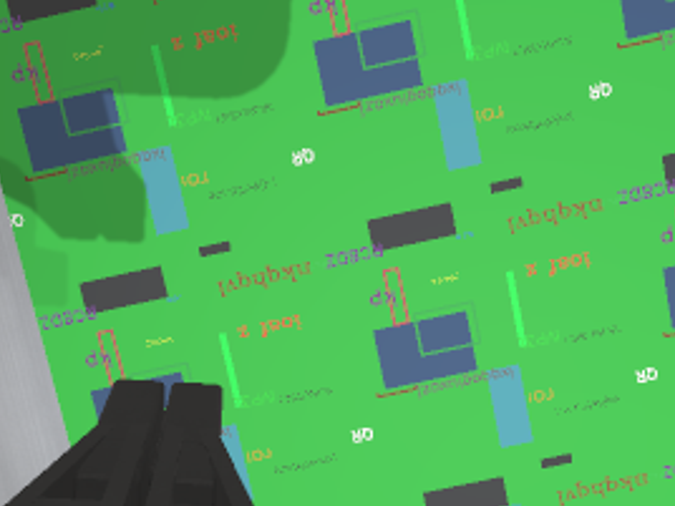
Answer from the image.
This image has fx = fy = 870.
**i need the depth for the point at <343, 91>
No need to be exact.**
207 mm

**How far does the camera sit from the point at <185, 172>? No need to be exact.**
207 mm

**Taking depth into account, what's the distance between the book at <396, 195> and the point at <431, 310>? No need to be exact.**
30 mm

